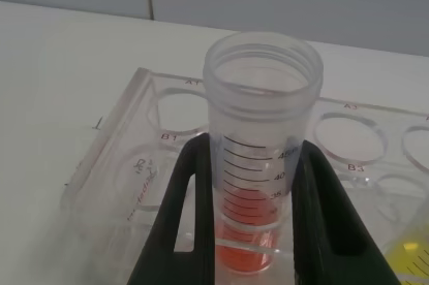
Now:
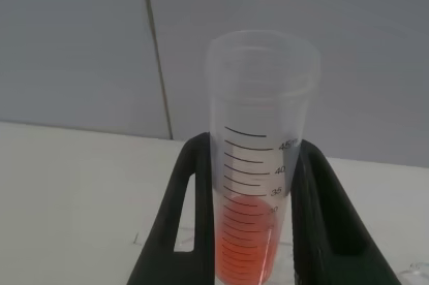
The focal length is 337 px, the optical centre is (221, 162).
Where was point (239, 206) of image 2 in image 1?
moved
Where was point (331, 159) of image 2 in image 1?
[361, 50]
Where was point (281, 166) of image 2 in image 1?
moved
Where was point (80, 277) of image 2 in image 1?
[21, 163]
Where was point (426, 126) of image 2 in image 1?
out of view
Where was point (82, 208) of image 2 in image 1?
[31, 85]
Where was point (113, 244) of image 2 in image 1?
[71, 126]
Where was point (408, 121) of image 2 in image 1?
out of view
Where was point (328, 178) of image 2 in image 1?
on the gripper
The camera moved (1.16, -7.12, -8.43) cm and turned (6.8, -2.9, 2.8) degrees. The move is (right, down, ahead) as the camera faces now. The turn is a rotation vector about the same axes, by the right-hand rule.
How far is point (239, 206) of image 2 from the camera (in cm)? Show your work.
Same point in image 1: it moved, so can't triangulate
Depth ≈ 11.9 cm
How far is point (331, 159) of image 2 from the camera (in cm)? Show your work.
Same point in image 1: (361, 50)
Lens distortion: small
Without the rotation = (361, 50) rotated by (-6.8, 2.9, -2.8) degrees = (372, 84)
Shift in y = 84 - 159 = -75 px
Pixels from centre = 84 - 162 = -78 px
Depth = (focal length × move down - pixels from centre × move ahead) / shift = (337 × (-7.12) - (-78) × (-8.43)) / (-75) = (-2399.44 - 657.54) / (-75) = -3056.98 / (-75) = 40.8 cm
